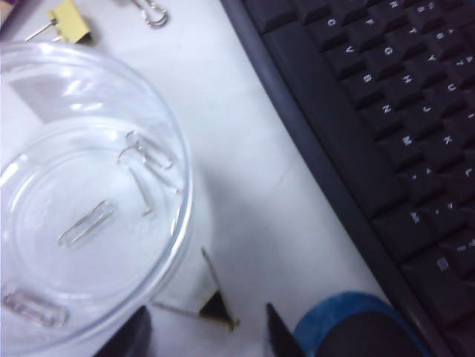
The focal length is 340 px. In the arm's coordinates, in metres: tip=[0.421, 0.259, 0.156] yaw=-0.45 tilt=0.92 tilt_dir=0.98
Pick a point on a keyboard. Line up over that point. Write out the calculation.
Keyboard: pixel (368, 79)
Spot straight below the gripper: (196, 306)
Gap right in the image ≈ 0.082 m
Gap up in the image ≈ 0.116 m
Image right, in the arm's axes = (cos(yaw), sin(yaw)) = (cos(-0.45), sin(-0.45)) = (0.900, -0.435)
Image up, in the arm's axes = (-sin(yaw), cos(yaw)) = (0.435, 0.900)
Move = gap right × image right + gap up × image up = 0.082 × (0.900, -0.435) + 0.116 × (0.435, 0.900) = (0.124, 0.069) m
Target = tip + move = (0.421, 0.259) + (0.124, 0.069) = (0.545, 0.328) m
Distance to move = √(0.124² + 0.069²) = 0.142 m
Lined up to begin with (within 0.02 m)? 0.142 ≥ 0.02, so no
